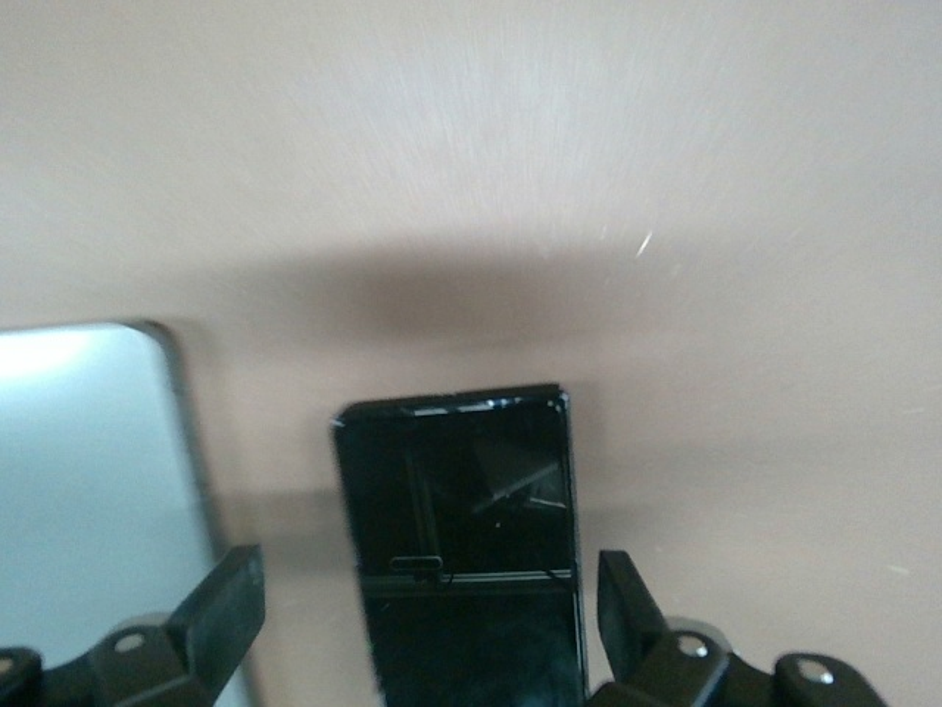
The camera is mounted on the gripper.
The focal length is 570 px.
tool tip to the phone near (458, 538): 0.011m
